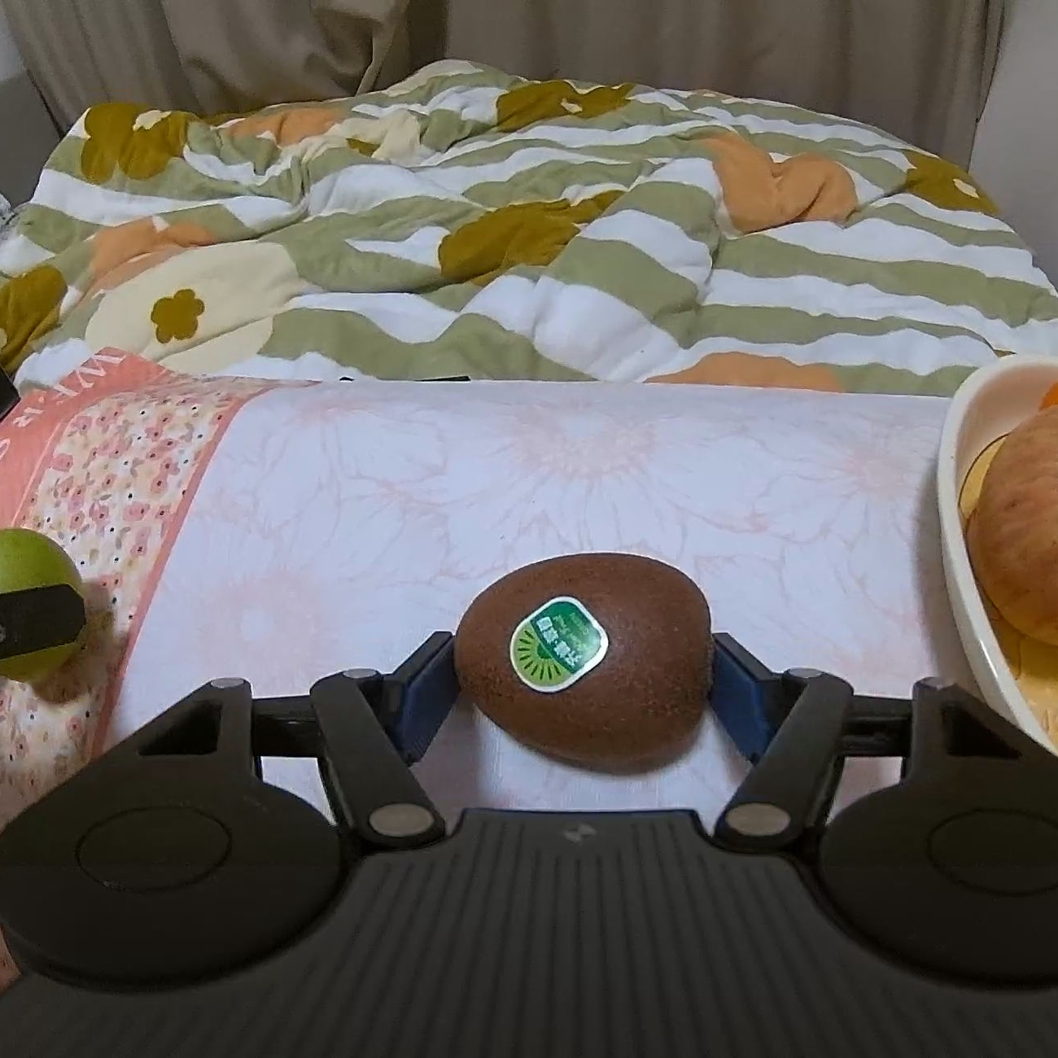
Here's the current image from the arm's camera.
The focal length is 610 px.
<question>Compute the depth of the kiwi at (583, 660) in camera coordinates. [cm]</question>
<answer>11.8 cm</answer>
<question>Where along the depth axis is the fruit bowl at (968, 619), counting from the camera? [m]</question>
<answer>0.133 m</answer>
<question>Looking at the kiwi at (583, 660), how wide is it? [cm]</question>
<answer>5.4 cm</answer>
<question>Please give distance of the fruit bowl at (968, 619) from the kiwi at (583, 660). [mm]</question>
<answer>102 mm</answer>
